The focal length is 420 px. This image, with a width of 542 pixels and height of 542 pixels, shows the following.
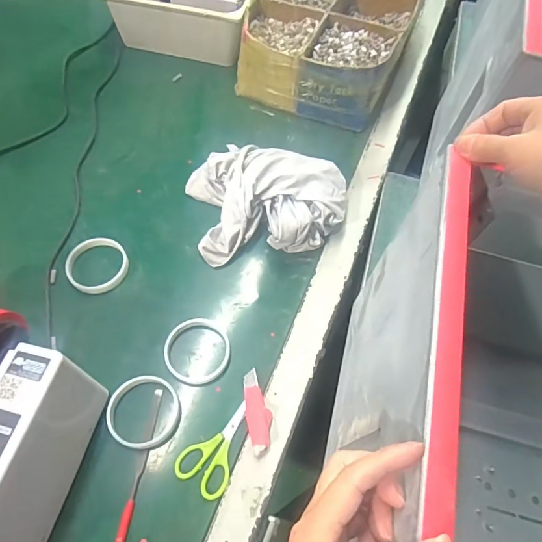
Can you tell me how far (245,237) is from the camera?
620 millimetres

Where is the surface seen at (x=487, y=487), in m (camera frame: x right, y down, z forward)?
(0.258, 0.259, 0.502)

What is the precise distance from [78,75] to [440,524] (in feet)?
3.024

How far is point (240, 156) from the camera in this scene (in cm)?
65.4

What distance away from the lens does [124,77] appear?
824 mm

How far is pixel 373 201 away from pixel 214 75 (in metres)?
0.414

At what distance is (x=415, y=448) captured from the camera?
0.219 m

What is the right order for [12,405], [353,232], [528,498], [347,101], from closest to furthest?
[12,405] < [528,498] < [353,232] < [347,101]

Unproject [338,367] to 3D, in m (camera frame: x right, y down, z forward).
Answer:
(0.090, 0.128, 0.557)

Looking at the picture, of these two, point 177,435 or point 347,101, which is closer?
point 177,435

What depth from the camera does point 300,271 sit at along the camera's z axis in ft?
2.043

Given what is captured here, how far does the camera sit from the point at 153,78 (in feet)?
2.701

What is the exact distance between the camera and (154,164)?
70.8 centimetres

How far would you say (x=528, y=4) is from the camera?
443mm

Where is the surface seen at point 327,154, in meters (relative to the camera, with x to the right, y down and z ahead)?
(0.098, -0.202, 0.733)

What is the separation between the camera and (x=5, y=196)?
675mm

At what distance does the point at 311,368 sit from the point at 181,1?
0.684 metres

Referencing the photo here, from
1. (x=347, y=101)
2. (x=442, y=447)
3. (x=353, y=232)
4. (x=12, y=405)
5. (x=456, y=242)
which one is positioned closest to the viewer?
(x=442, y=447)

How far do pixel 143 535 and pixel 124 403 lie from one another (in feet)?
0.472

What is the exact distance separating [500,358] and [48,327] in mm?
619

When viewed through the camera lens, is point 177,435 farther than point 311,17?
No

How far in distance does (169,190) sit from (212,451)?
40.1 centimetres

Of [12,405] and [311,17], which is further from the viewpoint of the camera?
[311,17]
